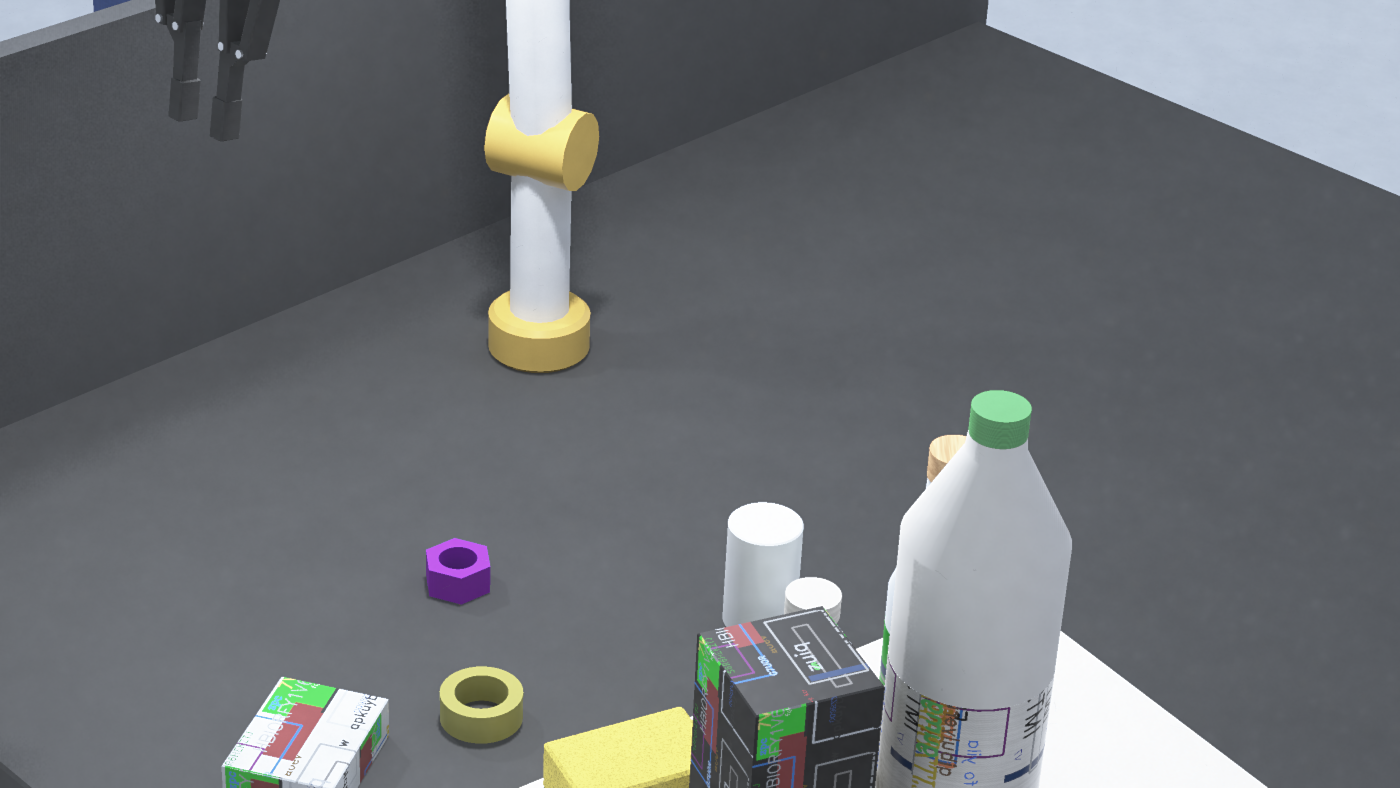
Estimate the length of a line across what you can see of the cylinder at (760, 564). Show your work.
Physical size ≈ 4.5 cm
Edges: (726, 563), (799, 567)
Apparent size = sqrt((799 - 726)^2 + (567 - 563)^2) = 73 px
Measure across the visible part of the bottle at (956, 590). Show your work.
Physical size ≈ 8.6 cm
Edges: (895, 584), (1064, 601)
Apparent size = sqrt((1064 - 895)^2 + (601 - 584)^2) = 170 px
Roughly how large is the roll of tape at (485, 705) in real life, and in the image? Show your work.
Physical size ≈ 4.8 cm
Edges: (440, 705), (522, 705)
Apparent size = 522 - 440 = 82 px
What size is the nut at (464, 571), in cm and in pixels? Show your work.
Physical size ≈ 3.9 cm
Edges: (426, 571), (489, 571)
Apparent size = 489 - 426 = 63 px
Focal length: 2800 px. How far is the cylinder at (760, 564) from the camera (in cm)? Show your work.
Depth = focal length * physical size / apparent size = 2800 * 4.5 / 73 = 172.6 cm
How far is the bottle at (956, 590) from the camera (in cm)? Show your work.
Depth = focal length * physical size / apparent size = 2800 * 8.6 / 170 = 141.6 cm
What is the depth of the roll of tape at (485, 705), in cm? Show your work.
Depth = focal length * physical size / apparent size = 2800 * 4.8 / 82 = 163.9 cm
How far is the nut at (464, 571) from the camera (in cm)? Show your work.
Depth = focal length * physical size / apparent size = 2800 * 3.9 / 63 = 173.3 cm
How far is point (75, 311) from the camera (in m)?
1.908
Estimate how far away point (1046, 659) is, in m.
1.438
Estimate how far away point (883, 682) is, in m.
1.573
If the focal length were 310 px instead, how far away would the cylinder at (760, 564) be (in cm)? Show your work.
Depth = focal length * physical size / apparent size = 310 * 4.5 / 73 = 19.1 cm
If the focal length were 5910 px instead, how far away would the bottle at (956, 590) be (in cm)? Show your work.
Depth = focal length * physical size / apparent size = 5910 * 8.6 / 170 = 299.0 cm
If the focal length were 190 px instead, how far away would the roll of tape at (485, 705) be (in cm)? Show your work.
Depth = focal length * physical size / apparent size = 190 * 4.8 / 82 = 11.1 cm
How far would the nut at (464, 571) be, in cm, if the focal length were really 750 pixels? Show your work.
Depth = focal length * physical size / apparent size = 750 * 3.9 / 63 = 46.4 cm
